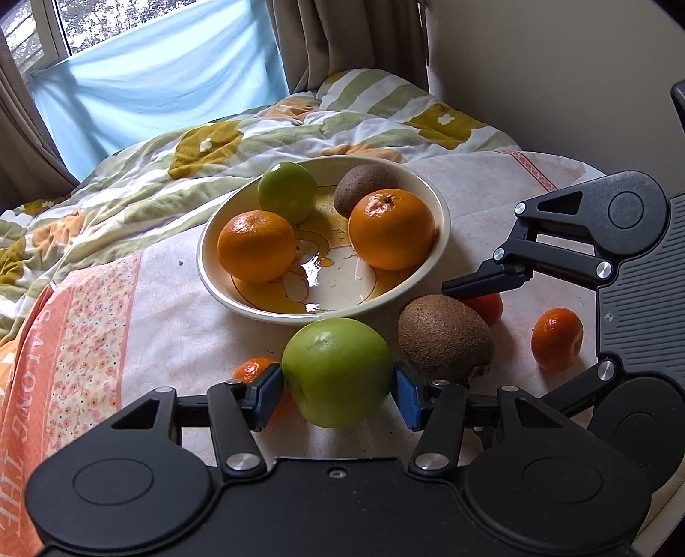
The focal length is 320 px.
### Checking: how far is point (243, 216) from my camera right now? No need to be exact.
0.22 m.

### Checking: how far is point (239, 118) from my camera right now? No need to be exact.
1.02 m.

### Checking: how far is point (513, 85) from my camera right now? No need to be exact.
0.73 m.

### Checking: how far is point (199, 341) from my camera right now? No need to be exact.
0.22 m.

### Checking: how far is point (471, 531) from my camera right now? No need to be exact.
0.04 m.

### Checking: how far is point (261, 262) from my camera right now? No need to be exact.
0.22 m.

